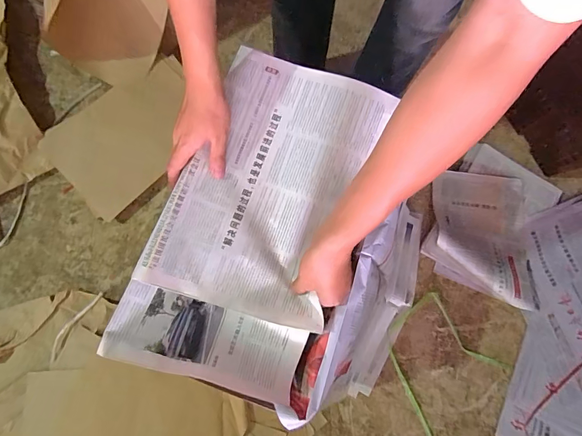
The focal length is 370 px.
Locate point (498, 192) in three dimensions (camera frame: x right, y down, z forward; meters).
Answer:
(0.618, -0.076, 1.113)

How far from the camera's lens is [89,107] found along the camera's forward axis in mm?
1128

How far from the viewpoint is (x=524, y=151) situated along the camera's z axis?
3.815 ft

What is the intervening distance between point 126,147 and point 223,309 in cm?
75.8

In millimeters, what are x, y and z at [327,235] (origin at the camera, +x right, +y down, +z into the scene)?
(44, 22, 455)

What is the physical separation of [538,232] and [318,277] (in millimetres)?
920

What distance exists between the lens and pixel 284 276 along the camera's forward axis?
0.566 m

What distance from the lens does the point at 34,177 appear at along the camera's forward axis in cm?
106.2

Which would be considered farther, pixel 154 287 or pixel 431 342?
pixel 431 342

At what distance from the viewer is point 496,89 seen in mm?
327

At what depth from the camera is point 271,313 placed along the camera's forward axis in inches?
21.35

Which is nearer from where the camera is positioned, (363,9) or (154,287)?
(154,287)

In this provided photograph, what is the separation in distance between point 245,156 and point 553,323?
1015mm

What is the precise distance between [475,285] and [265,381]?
0.754m

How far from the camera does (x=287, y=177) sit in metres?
0.578

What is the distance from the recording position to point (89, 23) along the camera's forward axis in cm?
104.9

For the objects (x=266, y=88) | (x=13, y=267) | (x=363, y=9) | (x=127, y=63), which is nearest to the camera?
(x=266, y=88)

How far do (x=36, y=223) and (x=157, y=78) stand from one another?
548 millimetres

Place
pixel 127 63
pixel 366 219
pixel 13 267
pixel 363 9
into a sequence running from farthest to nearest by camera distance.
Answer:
pixel 363 9 > pixel 127 63 > pixel 13 267 > pixel 366 219

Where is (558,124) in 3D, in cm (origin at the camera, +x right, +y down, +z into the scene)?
(79.8, -27.8, 111.5)

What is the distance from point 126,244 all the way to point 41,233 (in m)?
0.234

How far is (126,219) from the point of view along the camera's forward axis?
3.471ft

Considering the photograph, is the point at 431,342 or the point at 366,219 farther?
the point at 431,342
